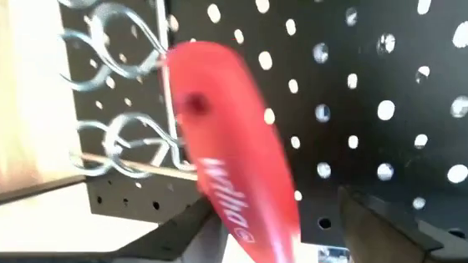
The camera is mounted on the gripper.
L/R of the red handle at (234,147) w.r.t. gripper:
left
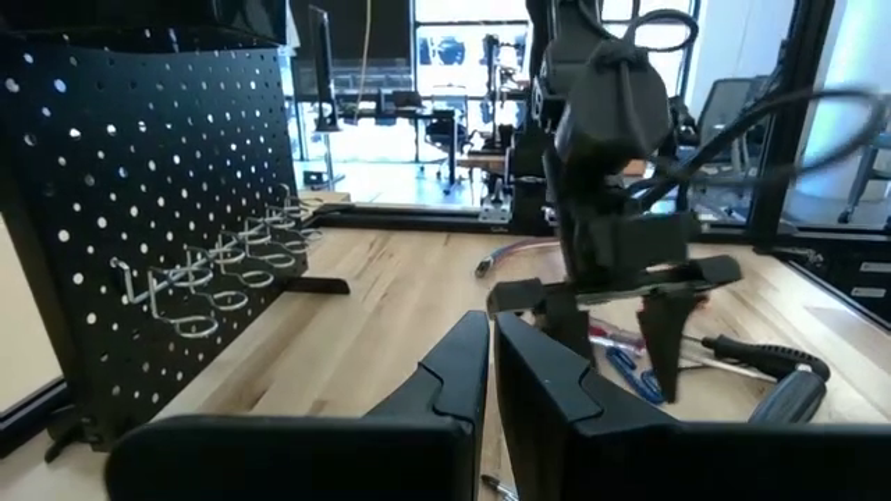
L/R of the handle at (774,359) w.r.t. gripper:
right
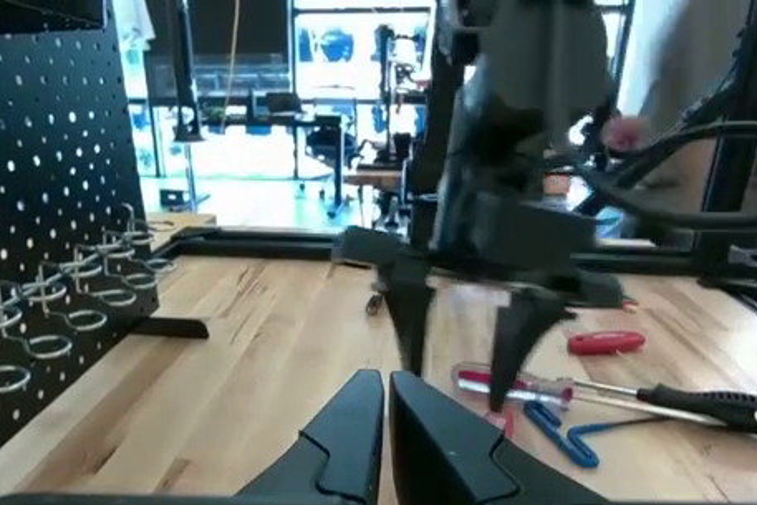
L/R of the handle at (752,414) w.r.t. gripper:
right
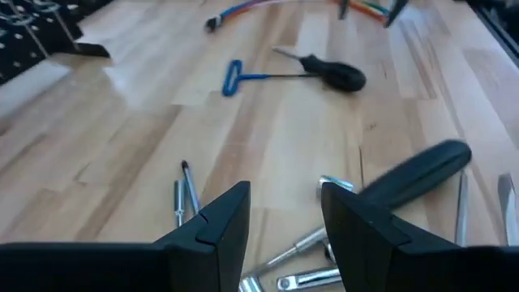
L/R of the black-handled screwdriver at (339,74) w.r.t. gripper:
right
